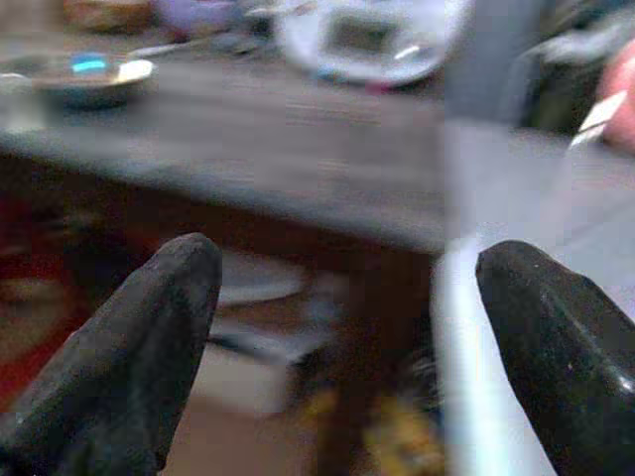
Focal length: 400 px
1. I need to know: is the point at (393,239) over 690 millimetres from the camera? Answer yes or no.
No.
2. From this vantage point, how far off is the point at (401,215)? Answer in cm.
31.7 centimetres.
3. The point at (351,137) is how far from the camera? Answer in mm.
437 millimetres.
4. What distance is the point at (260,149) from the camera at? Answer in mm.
383 millimetres.
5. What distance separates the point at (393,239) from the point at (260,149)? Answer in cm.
15.7 centimetres.
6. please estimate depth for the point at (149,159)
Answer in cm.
34.4 centimetres.
